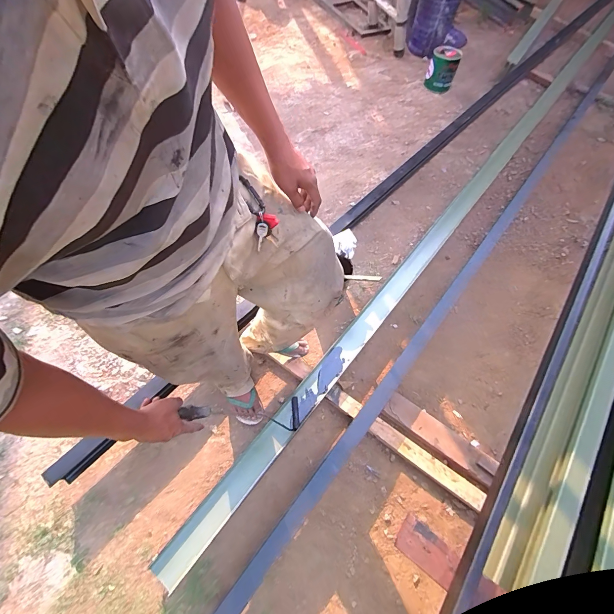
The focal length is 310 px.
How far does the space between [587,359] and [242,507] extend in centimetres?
140.3

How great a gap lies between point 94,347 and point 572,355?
195.6 cm

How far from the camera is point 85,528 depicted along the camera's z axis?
0.995 meters

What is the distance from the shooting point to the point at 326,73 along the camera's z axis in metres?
2.218

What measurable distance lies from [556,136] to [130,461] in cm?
280.1

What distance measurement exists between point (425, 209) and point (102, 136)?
1678 millimetres

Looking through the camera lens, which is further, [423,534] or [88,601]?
[88,601]

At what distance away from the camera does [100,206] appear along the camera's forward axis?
223 millimetres

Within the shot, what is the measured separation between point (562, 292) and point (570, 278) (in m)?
0.095

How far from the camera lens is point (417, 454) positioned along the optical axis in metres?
1.094

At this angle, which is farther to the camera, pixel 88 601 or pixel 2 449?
pixel 2 449

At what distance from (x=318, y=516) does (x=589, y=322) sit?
134.5cm

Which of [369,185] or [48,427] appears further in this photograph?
[369,185]

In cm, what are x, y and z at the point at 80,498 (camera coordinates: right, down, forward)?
(-74.7, 63.0, 102.0)

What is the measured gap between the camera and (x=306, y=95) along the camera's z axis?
218.2 cm

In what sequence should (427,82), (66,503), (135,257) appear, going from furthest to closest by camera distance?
(427,82), (66,503), (135,257)

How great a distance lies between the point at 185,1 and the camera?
204 mm

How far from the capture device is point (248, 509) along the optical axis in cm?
102.1

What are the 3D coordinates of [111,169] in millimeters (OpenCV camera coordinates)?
(-133, -94, 214)

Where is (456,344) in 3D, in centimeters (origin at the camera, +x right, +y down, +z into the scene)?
(64.3, 16.4, 134.5)

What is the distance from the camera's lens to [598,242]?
4.331ft

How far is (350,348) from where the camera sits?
1.230 metres

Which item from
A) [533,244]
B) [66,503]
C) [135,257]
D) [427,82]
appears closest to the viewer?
[135,257]
